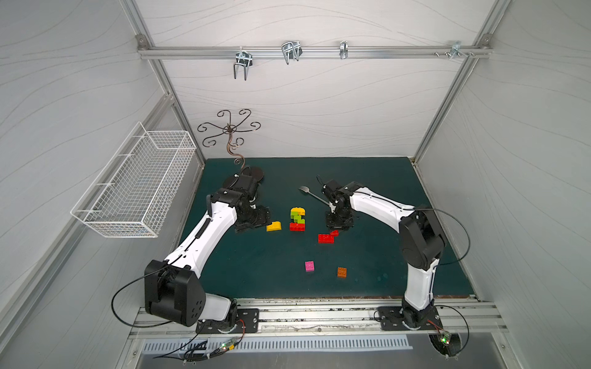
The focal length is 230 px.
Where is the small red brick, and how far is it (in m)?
(294, 227), 0.959 m
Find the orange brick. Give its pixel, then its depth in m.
(342, 271), 0.841 m
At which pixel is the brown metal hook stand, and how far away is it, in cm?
(255, 174), 113.9 cm
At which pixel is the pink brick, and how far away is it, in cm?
(310, 266), 85.7 cm
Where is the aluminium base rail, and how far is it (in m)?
(462, 316), 0.687 m
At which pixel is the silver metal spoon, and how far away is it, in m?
(303, 188), 1.107 m
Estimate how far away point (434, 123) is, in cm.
107.4
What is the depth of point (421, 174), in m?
1.25
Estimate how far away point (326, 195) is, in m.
0.79
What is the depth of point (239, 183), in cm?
66.5
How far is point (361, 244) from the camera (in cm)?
93.0
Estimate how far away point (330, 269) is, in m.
0.85
